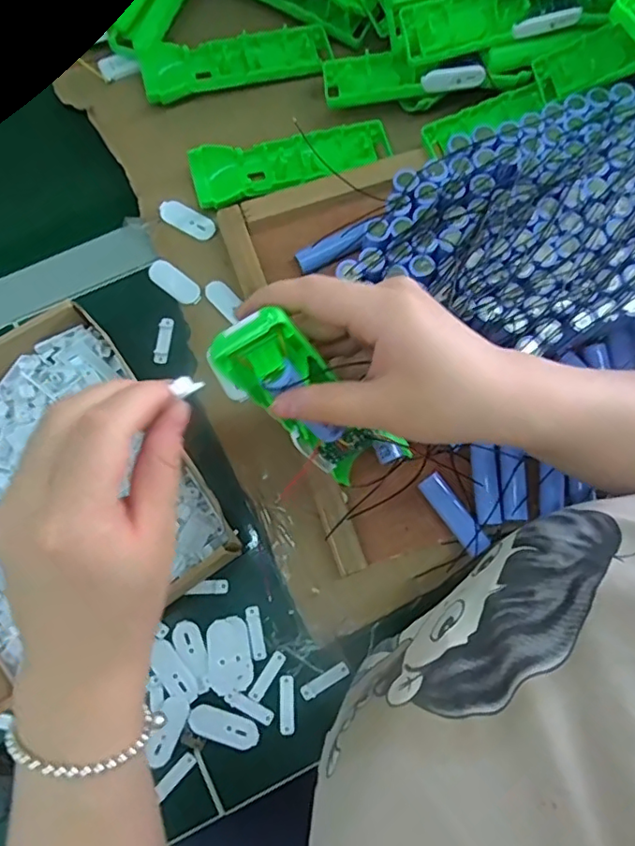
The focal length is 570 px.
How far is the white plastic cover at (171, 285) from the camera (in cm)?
46.3
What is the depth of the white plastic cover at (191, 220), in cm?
47.4
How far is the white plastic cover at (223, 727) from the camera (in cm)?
40.6
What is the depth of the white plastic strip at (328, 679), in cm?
41.4
